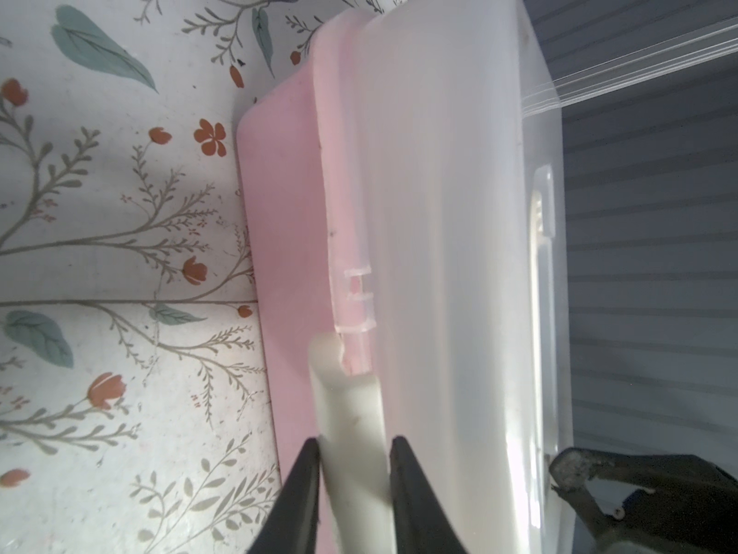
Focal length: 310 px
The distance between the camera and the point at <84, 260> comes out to 107 mm.
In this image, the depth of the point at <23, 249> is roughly 95 mm.
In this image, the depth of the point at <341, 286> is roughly 106 mm.
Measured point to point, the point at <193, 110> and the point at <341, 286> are 109 mm apart.
